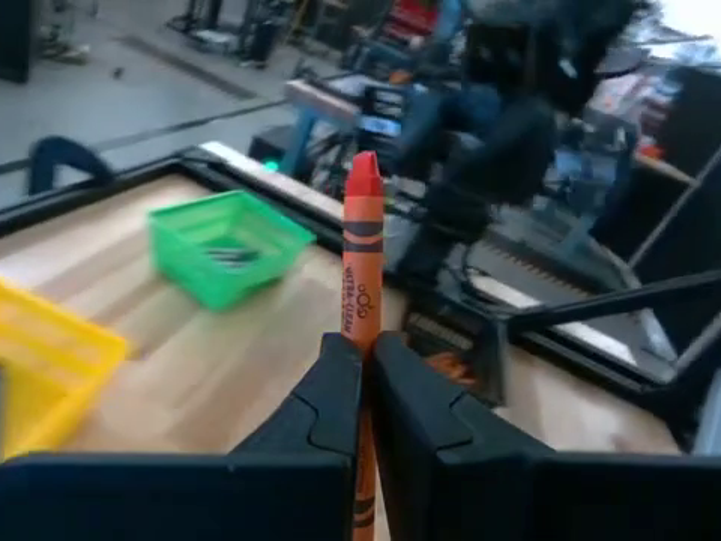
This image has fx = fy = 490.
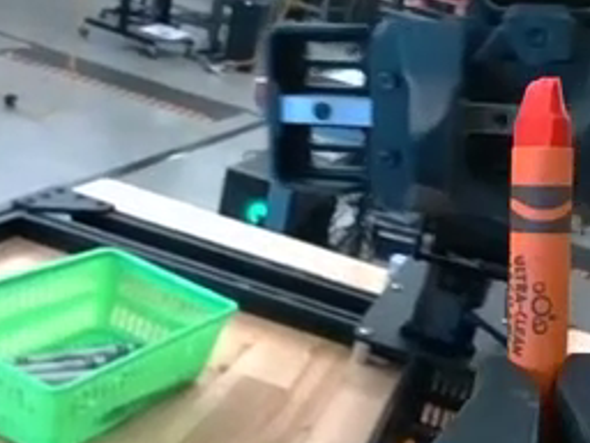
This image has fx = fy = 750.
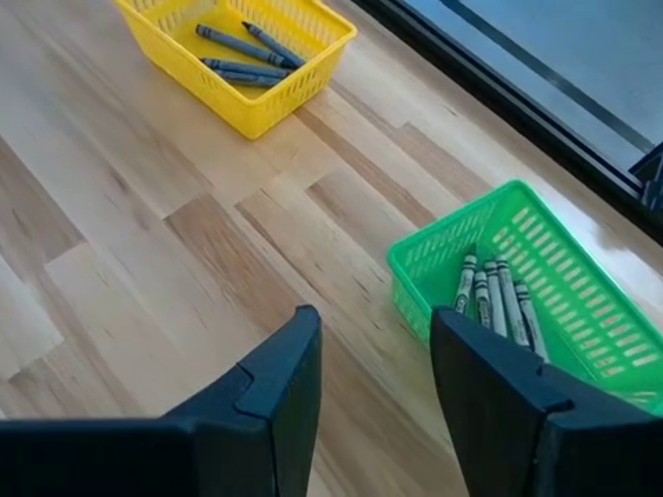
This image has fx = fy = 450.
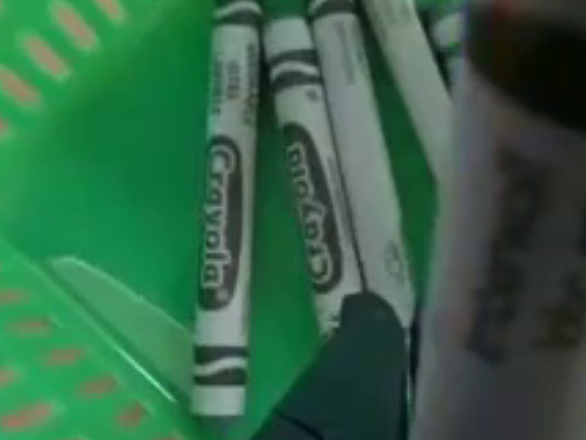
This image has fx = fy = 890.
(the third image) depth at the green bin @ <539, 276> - 29.9 centimetres.
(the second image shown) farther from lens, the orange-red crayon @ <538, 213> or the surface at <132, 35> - The surface at <132, 35>.
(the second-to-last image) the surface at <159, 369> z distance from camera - 26.5 centimetres.
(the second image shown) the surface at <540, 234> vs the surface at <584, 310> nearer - The surface at <540, 234>.
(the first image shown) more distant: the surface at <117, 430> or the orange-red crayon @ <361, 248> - The surface at <117, 430>.
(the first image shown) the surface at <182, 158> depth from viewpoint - 67.0 centimetres.
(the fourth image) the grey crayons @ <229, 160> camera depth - 15.1 centimetres.
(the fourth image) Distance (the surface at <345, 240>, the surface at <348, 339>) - 5.6 centimetres.
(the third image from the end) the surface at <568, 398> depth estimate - 8.3 centimetres.
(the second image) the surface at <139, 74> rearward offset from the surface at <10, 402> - 478.0 centimetres.
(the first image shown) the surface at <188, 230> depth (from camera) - 50.3 centimetres.
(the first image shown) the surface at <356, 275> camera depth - 10.0 centimetres.
